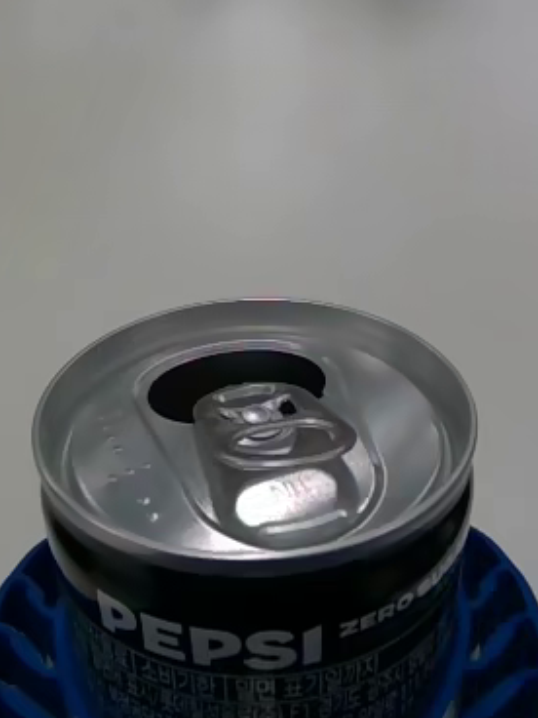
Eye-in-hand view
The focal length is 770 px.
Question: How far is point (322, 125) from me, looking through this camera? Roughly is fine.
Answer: Roughly 38 centimetres.

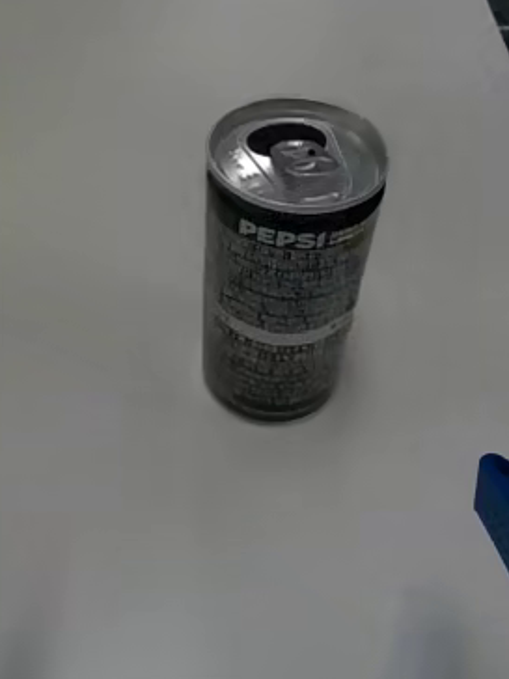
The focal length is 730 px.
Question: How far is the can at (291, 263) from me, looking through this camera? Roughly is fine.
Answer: Roughly 21 centimetres.

